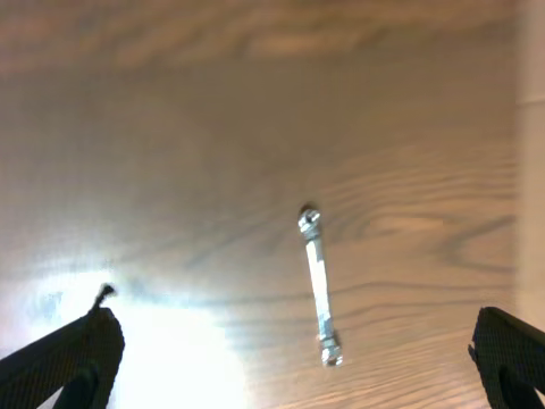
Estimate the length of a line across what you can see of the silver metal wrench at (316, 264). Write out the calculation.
Physical size ≈ 16.8 cm
Endpoints: (307, 205), (332, 366)
Apparent size = √((332 − 307)² + (366 − 205)²) = 163 px
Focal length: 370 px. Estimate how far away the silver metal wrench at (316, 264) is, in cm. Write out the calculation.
Distance from the camera = focal length × physical size ÷ apparent size = 370 × 16.8 ÷ 163 = 38.1 cm
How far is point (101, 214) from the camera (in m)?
0.312
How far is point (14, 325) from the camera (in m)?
0.315
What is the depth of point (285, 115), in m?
0.327
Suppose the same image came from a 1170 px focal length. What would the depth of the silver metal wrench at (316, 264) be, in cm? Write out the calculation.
Distance from the camera = focal length × physical size ÷ apparent size = 1170 × 16.8 ÷ 163 = 120.6 cm
